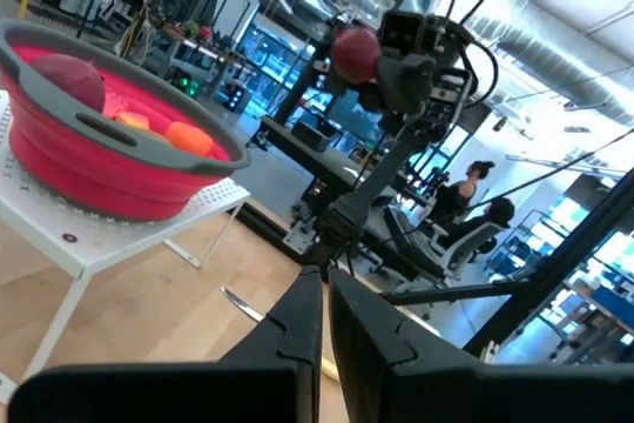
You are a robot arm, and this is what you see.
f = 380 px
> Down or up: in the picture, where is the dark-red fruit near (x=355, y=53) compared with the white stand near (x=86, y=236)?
up
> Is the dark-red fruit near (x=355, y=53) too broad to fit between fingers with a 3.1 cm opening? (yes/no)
yes
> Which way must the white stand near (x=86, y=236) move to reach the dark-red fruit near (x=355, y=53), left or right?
right
